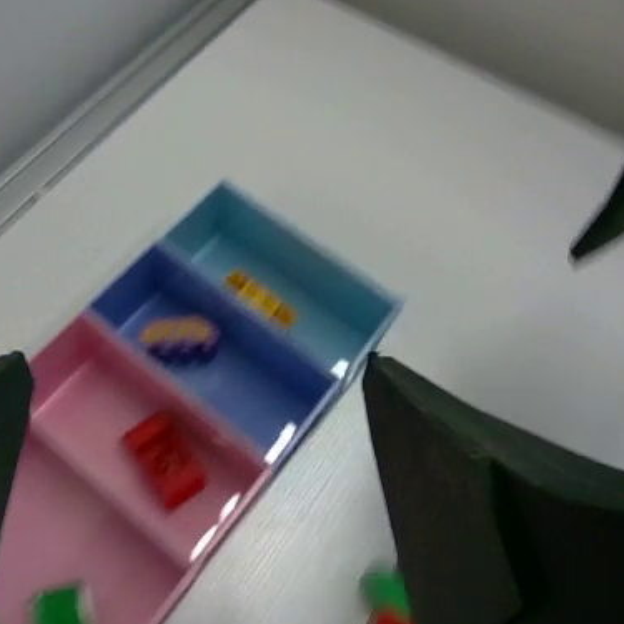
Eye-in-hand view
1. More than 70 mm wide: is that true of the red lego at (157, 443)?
No
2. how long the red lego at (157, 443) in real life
61 mm
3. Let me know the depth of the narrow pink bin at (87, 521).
440 mm
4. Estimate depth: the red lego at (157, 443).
451 mm
